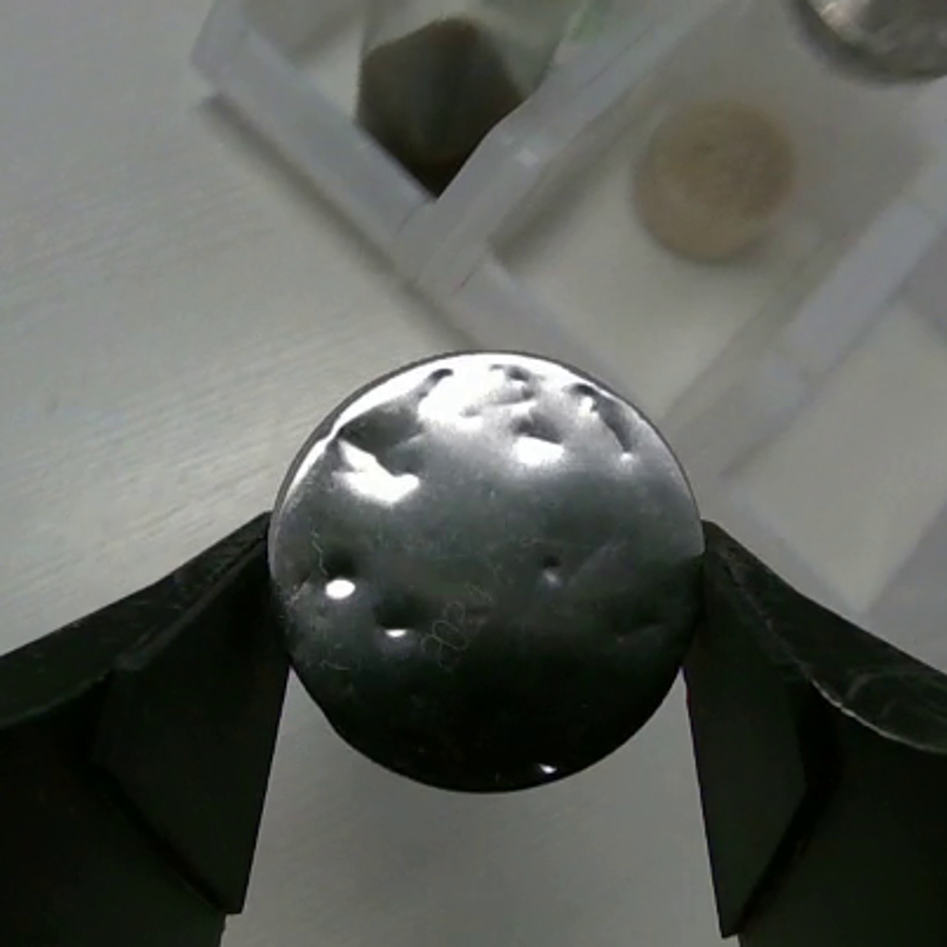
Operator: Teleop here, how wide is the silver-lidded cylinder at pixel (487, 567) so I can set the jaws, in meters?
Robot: 0.057
